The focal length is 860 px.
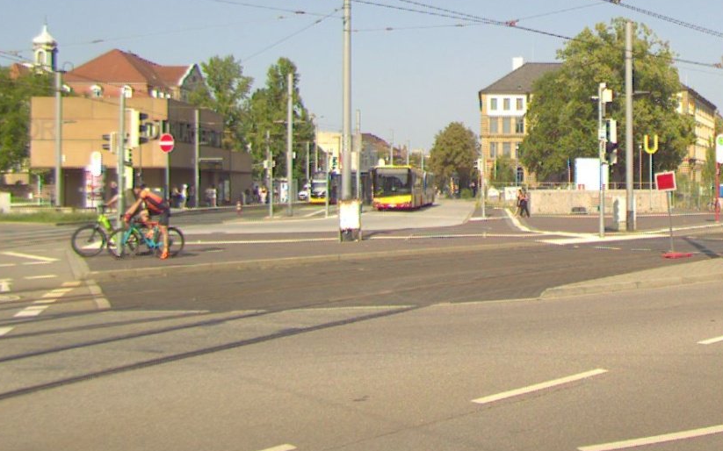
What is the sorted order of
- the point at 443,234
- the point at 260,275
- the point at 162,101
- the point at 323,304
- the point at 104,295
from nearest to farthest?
the point at 323,304
the point at 104,295
the point at 260,275
the point at 443,234
the point at 162,101

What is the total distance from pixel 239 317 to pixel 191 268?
6.78 m

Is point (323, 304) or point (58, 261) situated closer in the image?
point (323, 304)

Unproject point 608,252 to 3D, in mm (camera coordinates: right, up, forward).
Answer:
(5821, -660, 19952)

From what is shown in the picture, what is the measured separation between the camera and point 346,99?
26656 mm

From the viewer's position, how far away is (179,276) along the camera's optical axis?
55.0 feet

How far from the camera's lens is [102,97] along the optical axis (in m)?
65.2

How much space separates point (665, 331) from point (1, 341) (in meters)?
7.00

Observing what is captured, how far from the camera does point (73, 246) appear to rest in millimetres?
21824

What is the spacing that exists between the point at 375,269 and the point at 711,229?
56.0 feet

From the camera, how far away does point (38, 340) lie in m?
10.3

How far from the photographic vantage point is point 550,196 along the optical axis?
4936cm

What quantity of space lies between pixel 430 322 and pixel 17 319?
17.0 ft

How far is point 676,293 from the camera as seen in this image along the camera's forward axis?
39.1 feet

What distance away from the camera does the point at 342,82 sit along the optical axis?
26442mm

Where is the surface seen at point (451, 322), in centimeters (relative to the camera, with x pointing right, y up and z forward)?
(110, -113, 1050)

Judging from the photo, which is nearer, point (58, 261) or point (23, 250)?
point (58, 261)

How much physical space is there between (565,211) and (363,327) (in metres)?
38.2

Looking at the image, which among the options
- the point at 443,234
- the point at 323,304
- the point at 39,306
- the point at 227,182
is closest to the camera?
the point at 323,304

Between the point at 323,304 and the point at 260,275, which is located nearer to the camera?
the point at 323,304

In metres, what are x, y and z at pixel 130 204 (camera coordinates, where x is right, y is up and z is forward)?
(-5.02, 0.48, 21.20)

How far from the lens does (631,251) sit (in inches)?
792

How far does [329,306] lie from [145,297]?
312cm
